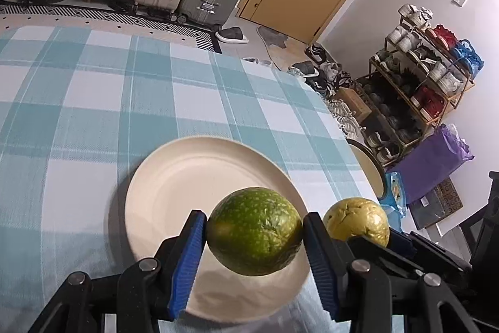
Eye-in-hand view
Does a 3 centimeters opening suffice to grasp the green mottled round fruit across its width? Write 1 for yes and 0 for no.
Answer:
0
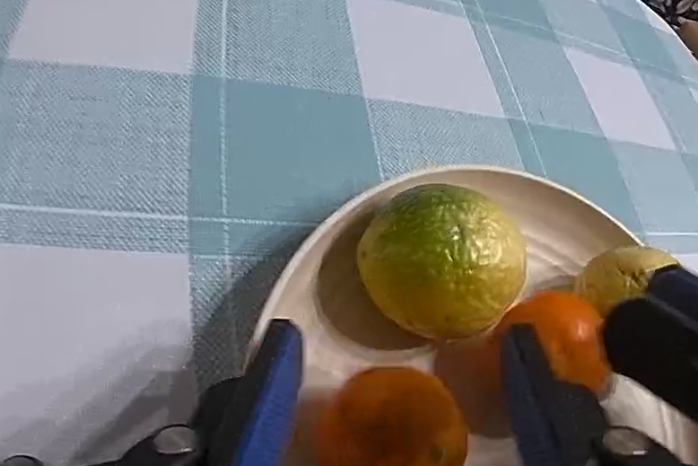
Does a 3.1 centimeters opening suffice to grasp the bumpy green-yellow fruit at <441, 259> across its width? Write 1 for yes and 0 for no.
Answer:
0
